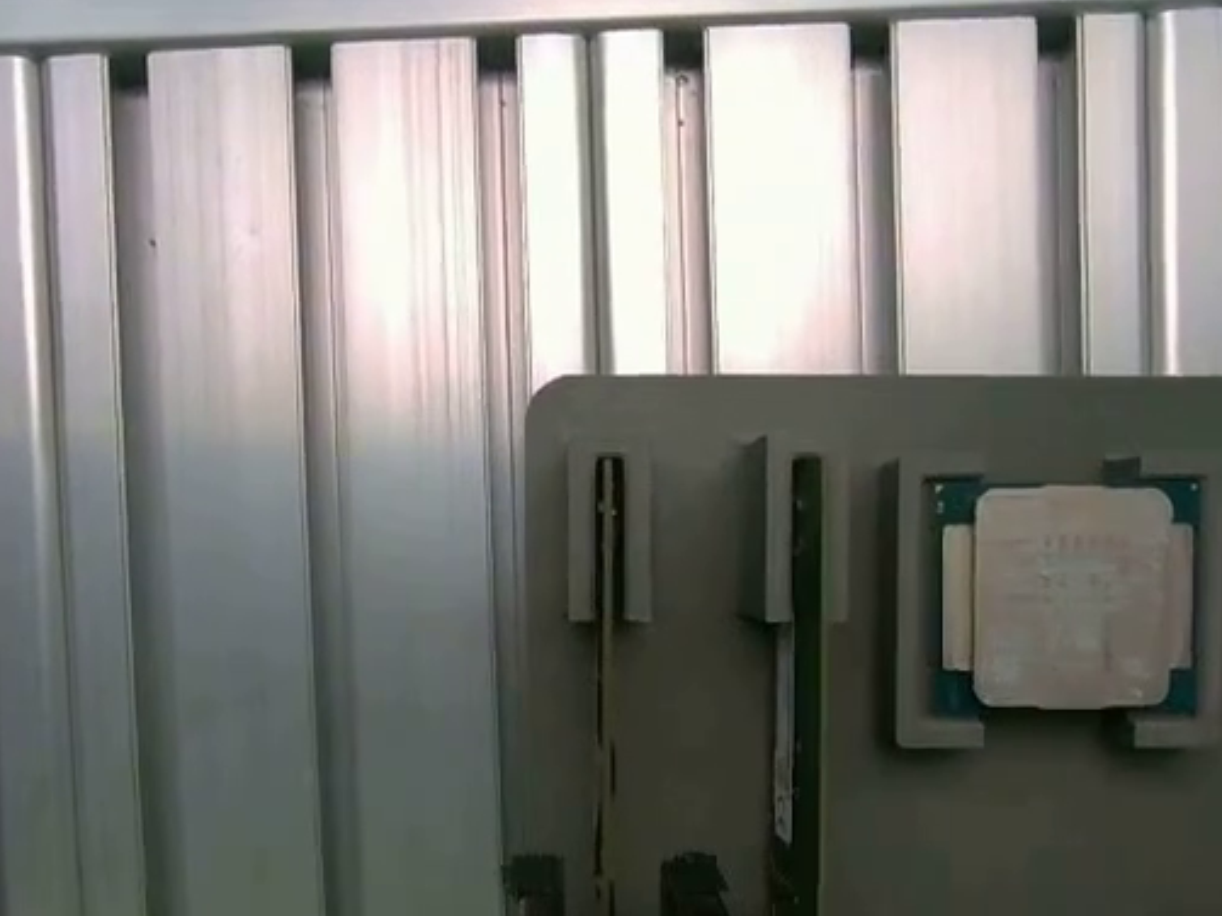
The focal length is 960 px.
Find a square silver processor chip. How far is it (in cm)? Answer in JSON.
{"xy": [1077, 615], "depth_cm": 18.3}
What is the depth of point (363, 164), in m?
0.204
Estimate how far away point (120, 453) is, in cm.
20.7
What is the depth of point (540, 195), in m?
0.204
